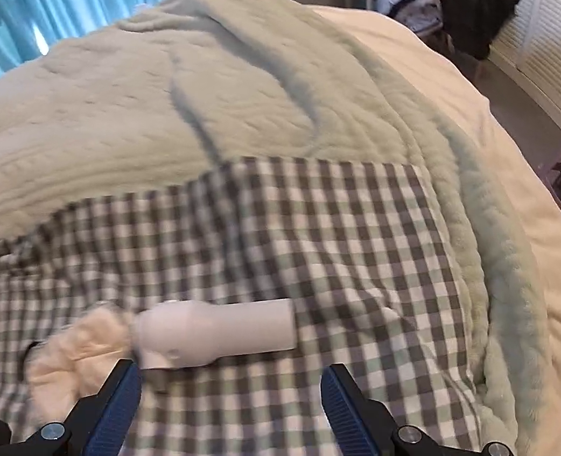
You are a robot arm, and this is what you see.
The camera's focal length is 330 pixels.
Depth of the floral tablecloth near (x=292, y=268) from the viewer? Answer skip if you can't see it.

skip

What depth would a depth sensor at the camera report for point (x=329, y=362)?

roughly 19.4 cm

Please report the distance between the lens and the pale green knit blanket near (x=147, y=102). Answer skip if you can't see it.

roughly 34.4 cm

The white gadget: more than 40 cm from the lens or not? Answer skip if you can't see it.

no

